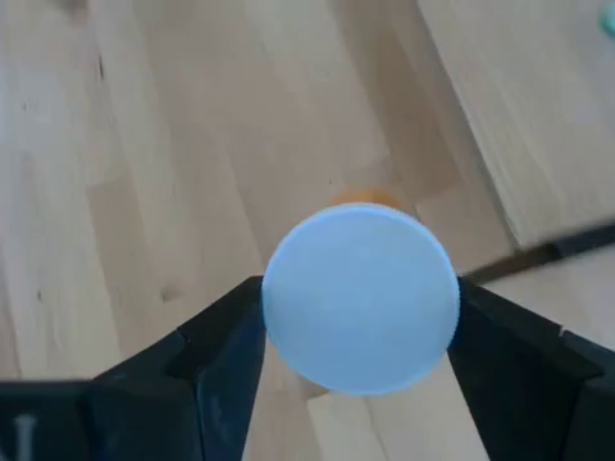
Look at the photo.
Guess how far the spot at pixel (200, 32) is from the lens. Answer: Around 41.3cm.
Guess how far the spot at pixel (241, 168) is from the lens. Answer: Around 37.5cm.
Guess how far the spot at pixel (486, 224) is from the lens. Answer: Around 34.2cm.
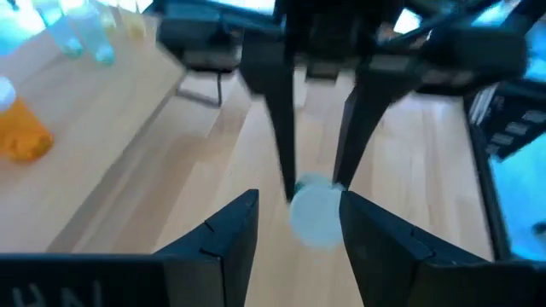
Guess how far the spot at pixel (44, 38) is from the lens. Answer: Around 33.0cm.
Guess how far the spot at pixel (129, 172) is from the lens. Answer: Around 41.9cm.
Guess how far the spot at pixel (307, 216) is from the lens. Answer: Around 12.8cm.
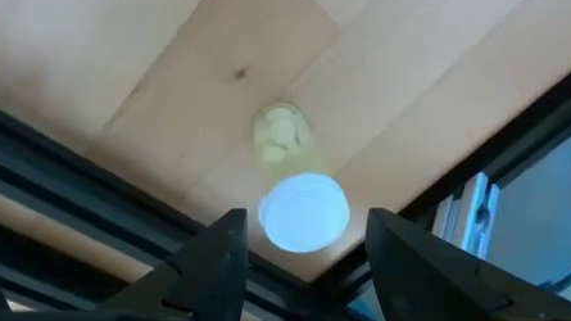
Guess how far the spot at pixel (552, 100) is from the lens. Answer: Around 19.5cm.
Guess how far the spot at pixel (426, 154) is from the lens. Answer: Around 20.0cm.
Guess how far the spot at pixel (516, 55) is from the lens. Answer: Around 17.8cm.
